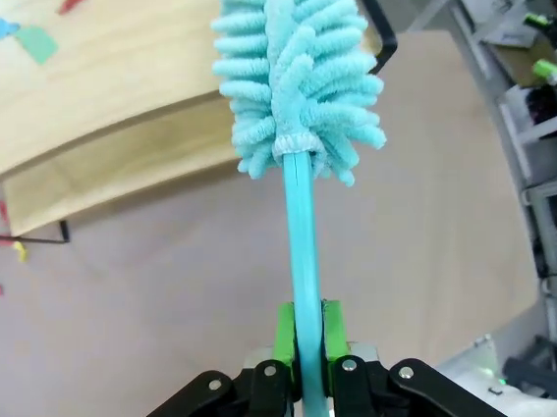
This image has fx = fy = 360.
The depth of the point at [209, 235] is 53 centimetres.
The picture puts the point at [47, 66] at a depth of 19 centimetres.
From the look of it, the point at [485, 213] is 59 centimetres from the camera.
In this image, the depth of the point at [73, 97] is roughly 19 centimetres.
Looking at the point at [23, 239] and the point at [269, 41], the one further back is the point at [23, 239].
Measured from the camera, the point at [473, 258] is 57 centimetres away.
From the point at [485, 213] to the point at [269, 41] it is 62 centimetres.
